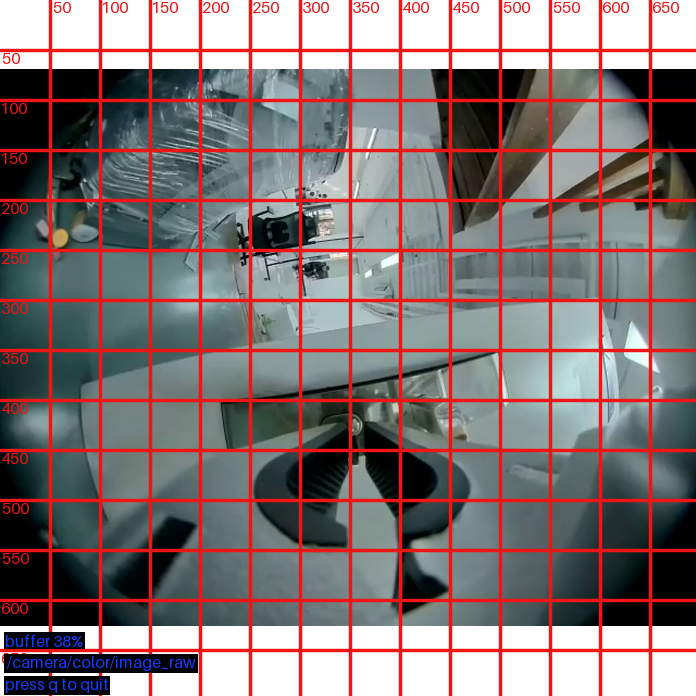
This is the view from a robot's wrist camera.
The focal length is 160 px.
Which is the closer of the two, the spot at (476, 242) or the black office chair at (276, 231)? The spot at (476, 242) sits closer.
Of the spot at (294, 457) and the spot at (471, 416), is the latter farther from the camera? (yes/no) Yes.
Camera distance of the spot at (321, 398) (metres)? That's 0.132 m.
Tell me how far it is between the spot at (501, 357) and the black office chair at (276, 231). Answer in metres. Looks like 2.621 m.
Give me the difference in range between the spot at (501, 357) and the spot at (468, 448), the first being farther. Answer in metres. The gap is 0.104 m.
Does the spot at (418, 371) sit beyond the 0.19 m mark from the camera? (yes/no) No.
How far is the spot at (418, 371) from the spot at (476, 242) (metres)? I get 1.841 m.
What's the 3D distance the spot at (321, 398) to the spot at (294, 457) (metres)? The distance is about 0.068 m.
